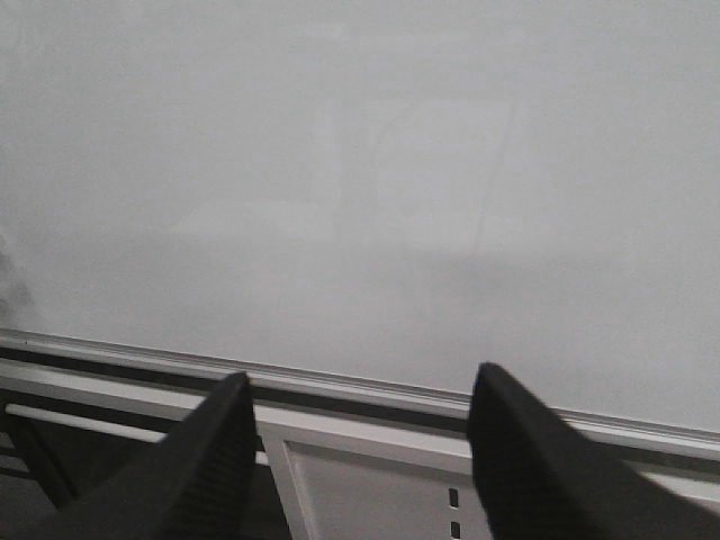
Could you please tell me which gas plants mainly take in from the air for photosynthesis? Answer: Carbon dioxide
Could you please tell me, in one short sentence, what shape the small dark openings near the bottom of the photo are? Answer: They are narrow upright rectangles.
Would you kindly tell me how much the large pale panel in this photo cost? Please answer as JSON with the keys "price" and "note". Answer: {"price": null, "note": "The price can't be told from the photo."}
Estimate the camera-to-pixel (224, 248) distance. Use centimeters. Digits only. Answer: 37.2
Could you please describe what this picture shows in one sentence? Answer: The picture shows a large, blank, pale glossy panel like a whiteboard with a metal frame along its lower edge, and two dark, blurry gripper fingers in the foreground.
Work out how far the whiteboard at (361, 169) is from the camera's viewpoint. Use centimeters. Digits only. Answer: 30.7
